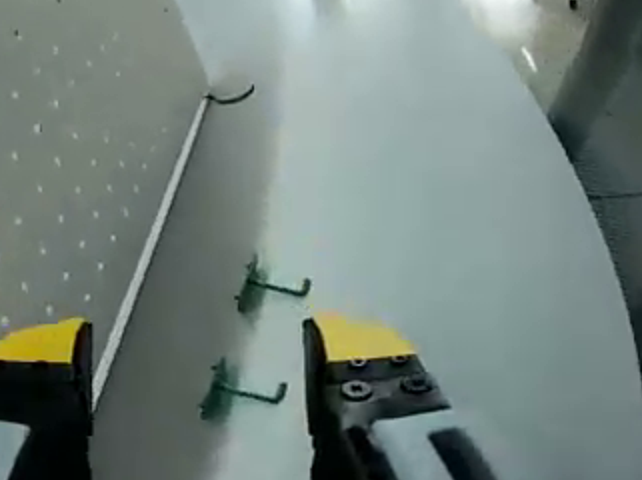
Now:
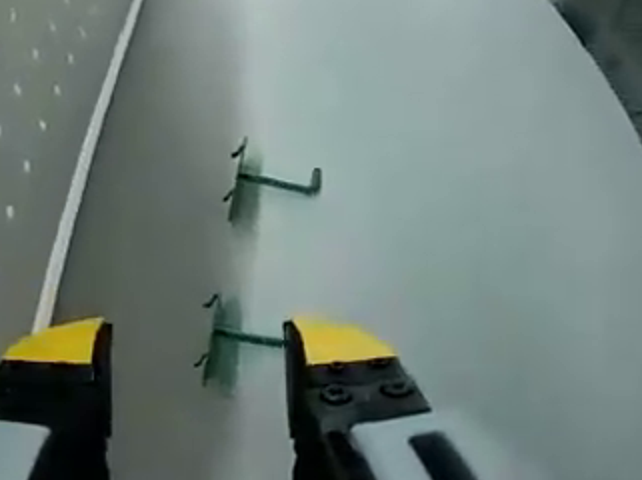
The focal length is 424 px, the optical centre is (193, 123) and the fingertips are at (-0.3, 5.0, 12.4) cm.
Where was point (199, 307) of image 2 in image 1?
[207, 368]
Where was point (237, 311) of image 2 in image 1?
[236, 374]
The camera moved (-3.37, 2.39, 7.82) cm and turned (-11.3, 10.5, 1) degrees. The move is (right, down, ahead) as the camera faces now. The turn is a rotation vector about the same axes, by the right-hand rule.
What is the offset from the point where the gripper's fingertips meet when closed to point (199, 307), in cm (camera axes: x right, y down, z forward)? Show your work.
In image 1: (207, 368)
Lens distortion: too large to triangulate
Estimated depth ≈ 17.4 cm
Right of the camera ≈ 0.3 cm
Down from the camera ≈ 8.1 cm
Offset = (right, down, depth) - fingertips = (0.3, 8.1, 17.4) - (-0.3, 5.0, 12.4) = (0.6, 3.1, 5.0) cm
Between the fingers? no
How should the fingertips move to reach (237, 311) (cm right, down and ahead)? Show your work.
In image 1: (236, 374)
Lens distortion: too large to triangulate
Estimated depth ≈ 16.9 cm
Right of the camera ≈ 1.9 cm
Down from the camera ≈ 8.1 cm
Offset = (right, down, depth) - fingertips = (1.9, 8.1, 16.9) - (-0.3, 5.0, 12.4) = (2.2, 3.1, 4.5) cm
Between the fingers? no
